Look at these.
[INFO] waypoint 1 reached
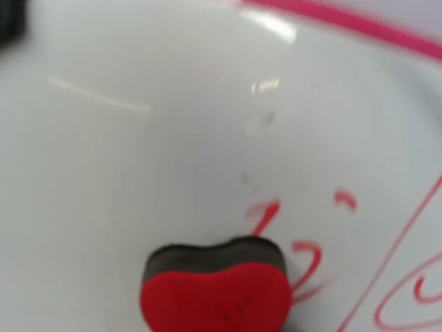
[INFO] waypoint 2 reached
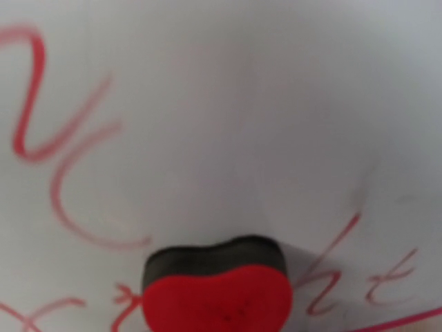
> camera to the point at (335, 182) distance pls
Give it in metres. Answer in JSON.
{"answer_m": 0.09}
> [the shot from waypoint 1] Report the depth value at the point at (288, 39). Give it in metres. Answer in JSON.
{"answer_m": 0.08}
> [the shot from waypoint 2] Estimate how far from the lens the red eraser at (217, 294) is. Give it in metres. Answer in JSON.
{"answer_m": 0.08}
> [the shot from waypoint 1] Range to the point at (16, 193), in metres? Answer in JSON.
{"answer_m": 0.09}
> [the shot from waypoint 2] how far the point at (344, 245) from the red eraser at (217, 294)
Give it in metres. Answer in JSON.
{"answer_m": 0.04}
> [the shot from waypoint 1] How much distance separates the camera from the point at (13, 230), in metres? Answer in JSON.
{"answer_m": 0.09}
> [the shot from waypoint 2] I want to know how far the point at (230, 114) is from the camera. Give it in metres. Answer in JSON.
{"answer_m": 0.07}
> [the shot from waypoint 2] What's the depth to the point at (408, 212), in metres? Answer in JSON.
{"answer_m": 0.10}
